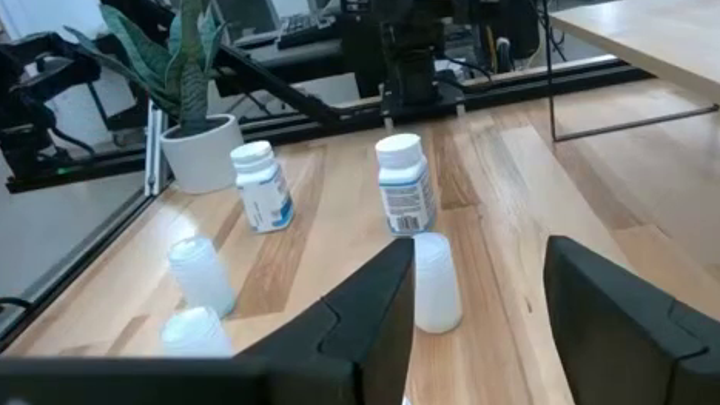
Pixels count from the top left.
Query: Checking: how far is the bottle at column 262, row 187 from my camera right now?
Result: Depth: 488mm.
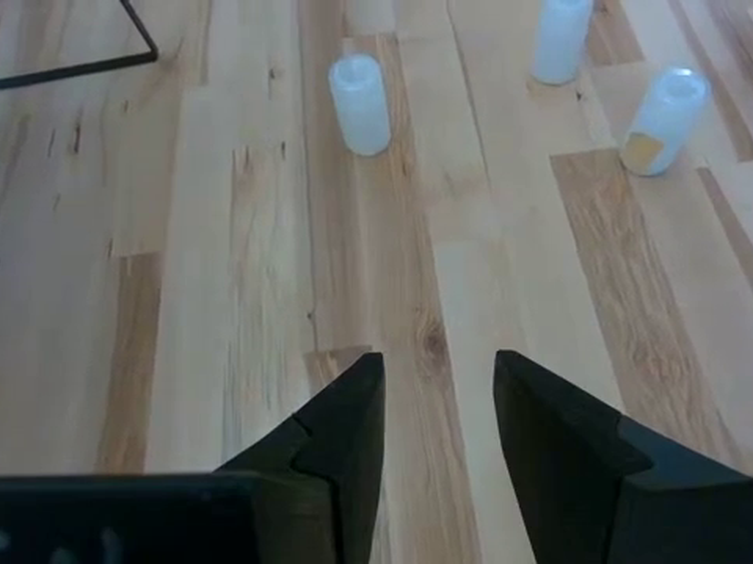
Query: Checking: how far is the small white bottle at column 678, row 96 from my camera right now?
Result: Depth: 284mm.
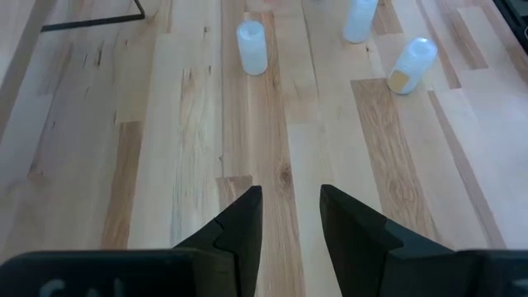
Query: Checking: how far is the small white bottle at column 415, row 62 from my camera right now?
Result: Depth: 284mm.
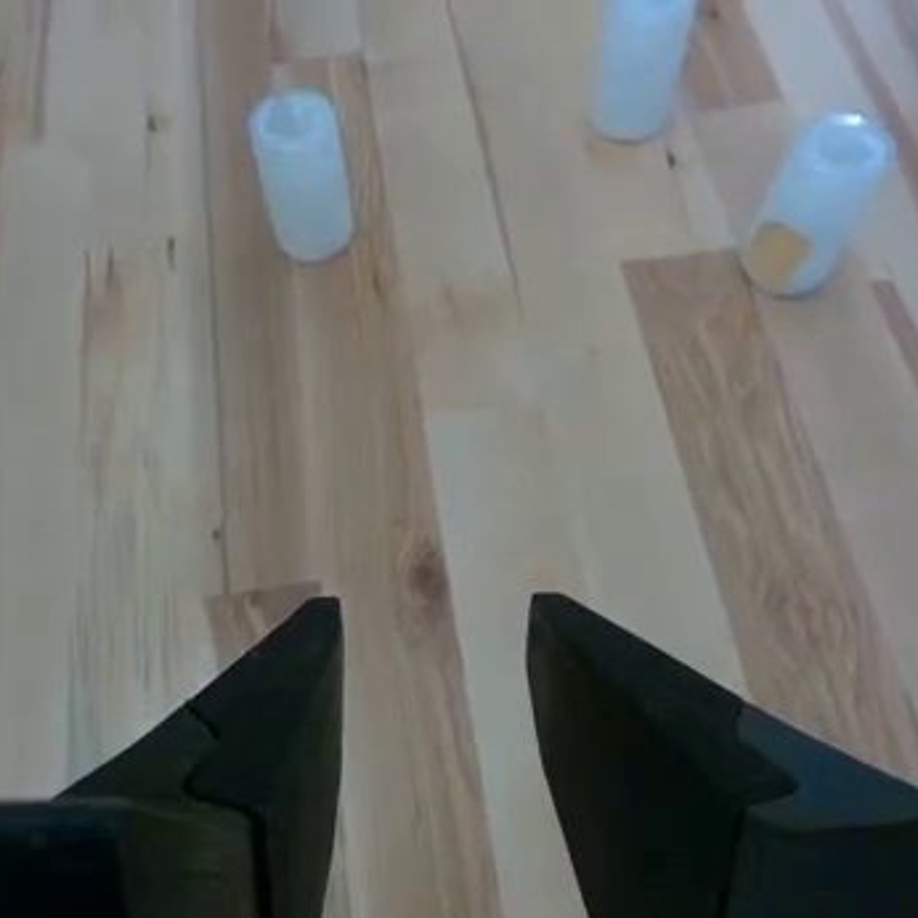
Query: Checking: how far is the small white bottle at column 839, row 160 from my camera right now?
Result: Depth: 285mm.
